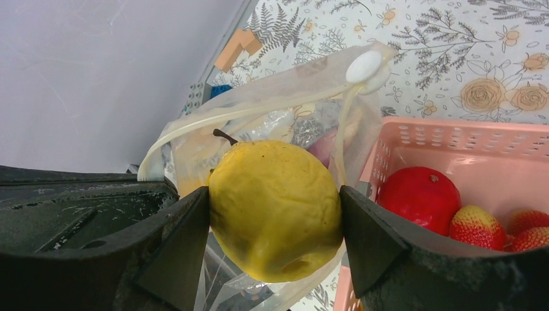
Would shifting the gripper to the right, as the camera sees it, shrink its sideways misalignment with the red fruit at column 421, row 194?
yes

The red fruit at column 421, row 194 should sit in the middle of the final image. Trimming is not allowed, only adding canvas: which side, right or left?
right

